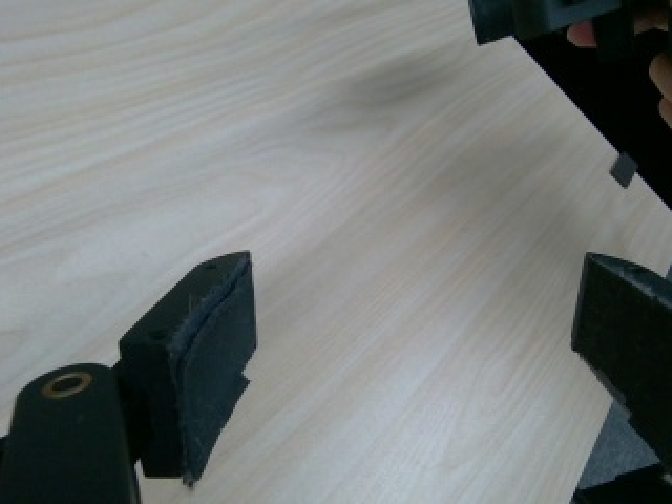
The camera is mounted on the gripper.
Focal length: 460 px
### What's the depth of the spot at pixel column 427, row 225 in this frame?
28.4 centimeters

### Depth reading at the spot at pixel column 530, row 238?
31.5 centimeters

### Quick check: how far is the spot at pixel column 387, row 215 from the spot at pixel column 261, row 57?
12.8 centimeters

### Measure the straight-line distance from the spot at pixel column 565, row 276 to the spot at pixel column 427, row 225.
11.5 centimeters

### When you look at this picture and think about how far things are from the camera, which would you say is nearer, the spot at pixel column 387, row 215 or the spot at pixel column 477, row 133?
The spot at pixel column 387, row 215

### Is the spot at pixel column 261, row 57 less than 20 centimeters from the camera?
No

